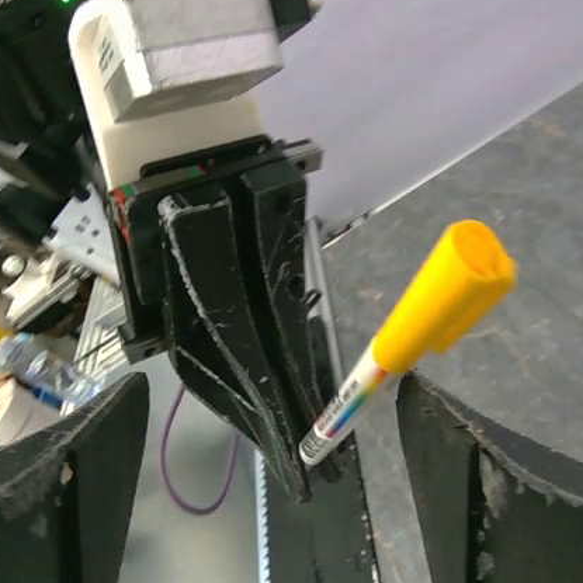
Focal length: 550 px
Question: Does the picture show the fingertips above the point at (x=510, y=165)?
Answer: No.

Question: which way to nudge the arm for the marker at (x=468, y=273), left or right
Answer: Right.

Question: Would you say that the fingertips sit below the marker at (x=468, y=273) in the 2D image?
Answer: Yes.

